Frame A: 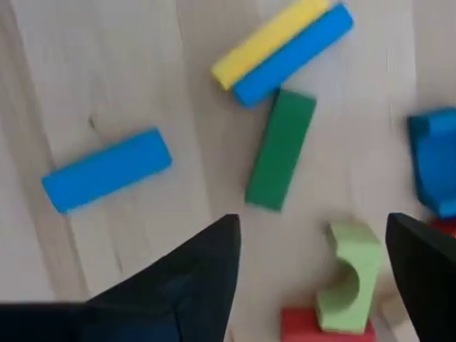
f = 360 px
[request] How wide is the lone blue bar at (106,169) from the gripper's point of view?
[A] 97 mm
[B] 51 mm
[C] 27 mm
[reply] [C]
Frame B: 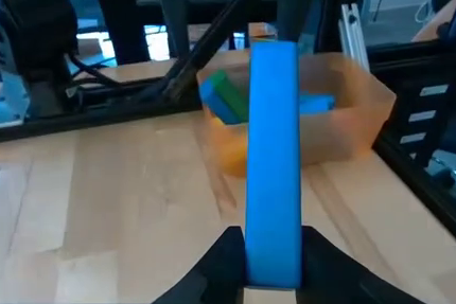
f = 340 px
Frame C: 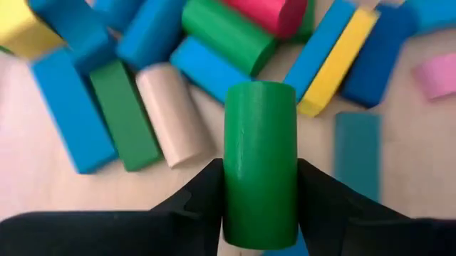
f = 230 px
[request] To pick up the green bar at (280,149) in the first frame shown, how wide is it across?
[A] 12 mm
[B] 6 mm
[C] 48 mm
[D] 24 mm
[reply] [D]
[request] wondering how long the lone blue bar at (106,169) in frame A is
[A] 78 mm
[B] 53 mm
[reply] [A]
